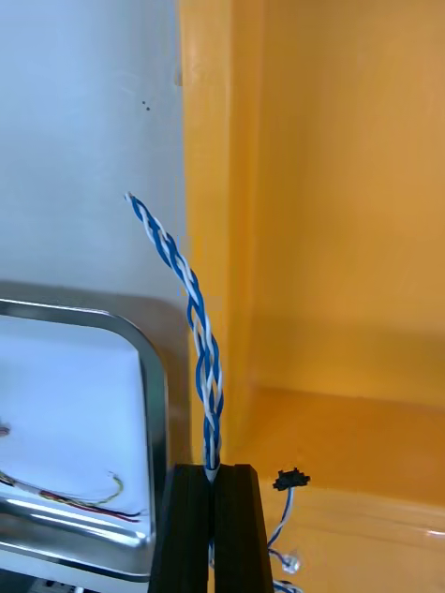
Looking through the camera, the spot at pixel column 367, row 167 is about 176 mm away.
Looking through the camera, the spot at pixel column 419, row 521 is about 175 mm away.
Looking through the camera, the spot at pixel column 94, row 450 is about 288 mm away.
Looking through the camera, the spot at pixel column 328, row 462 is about 191 mm away.
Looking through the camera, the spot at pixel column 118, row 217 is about 209 mm away.
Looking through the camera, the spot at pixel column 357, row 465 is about 189 mm away.
